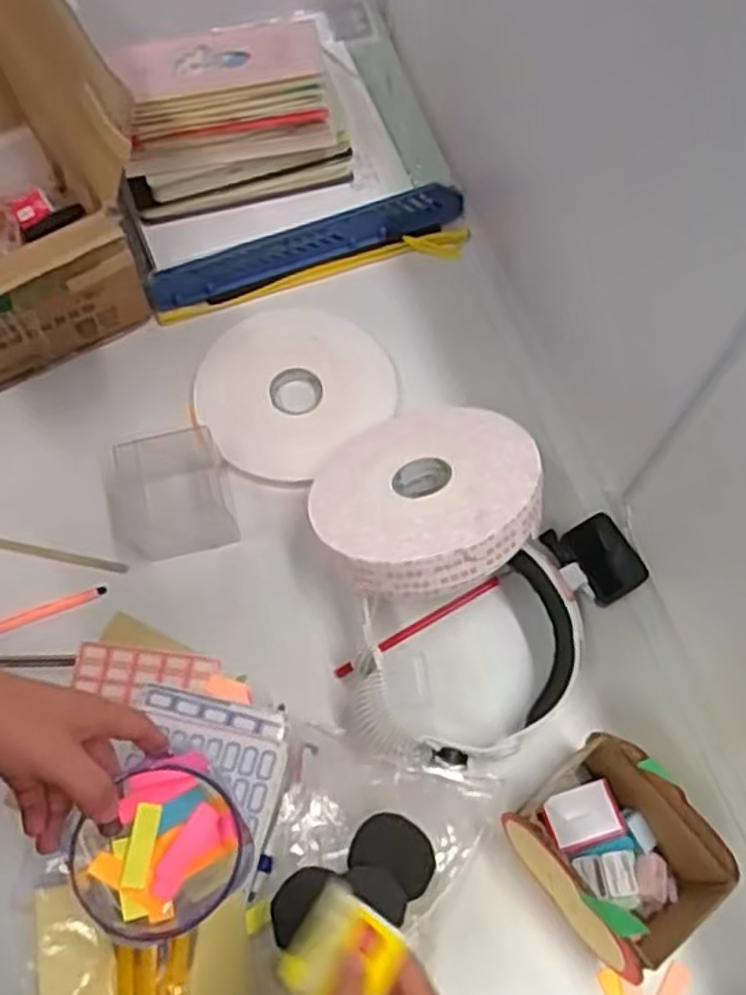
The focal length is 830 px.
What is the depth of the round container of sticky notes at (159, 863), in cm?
52.6
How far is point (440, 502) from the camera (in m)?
0.639
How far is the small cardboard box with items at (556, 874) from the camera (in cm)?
59.0
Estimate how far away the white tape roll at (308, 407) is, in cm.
75.3
